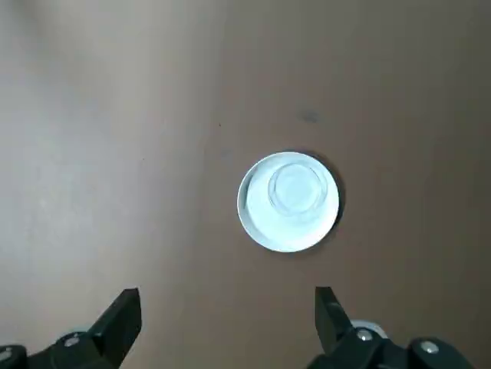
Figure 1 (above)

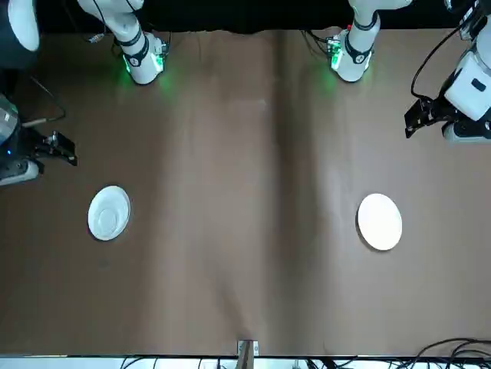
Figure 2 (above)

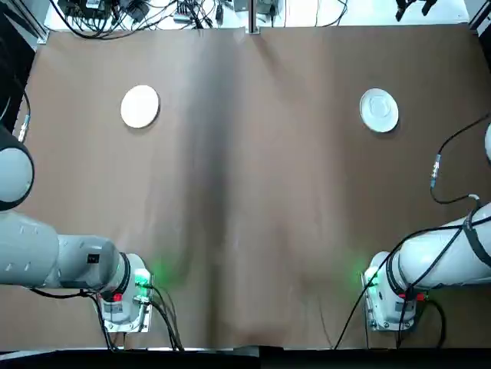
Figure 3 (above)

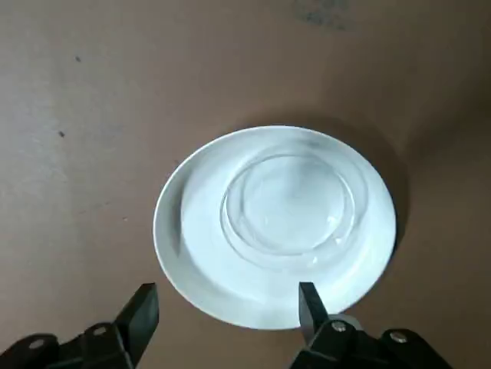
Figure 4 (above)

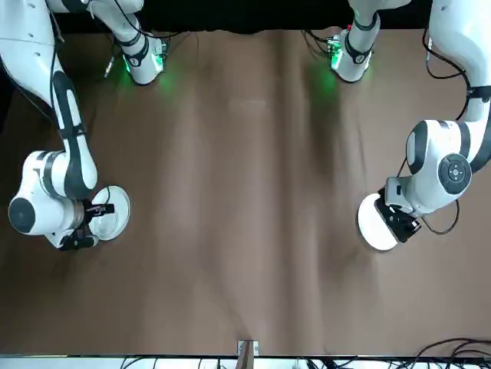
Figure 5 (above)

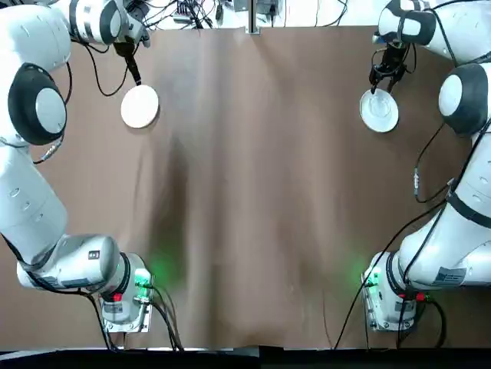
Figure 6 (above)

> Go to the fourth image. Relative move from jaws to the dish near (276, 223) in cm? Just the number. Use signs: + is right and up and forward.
[+3.3, +1.4, +8.8]
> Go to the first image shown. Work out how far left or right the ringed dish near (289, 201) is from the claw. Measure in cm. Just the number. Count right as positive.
+8.6
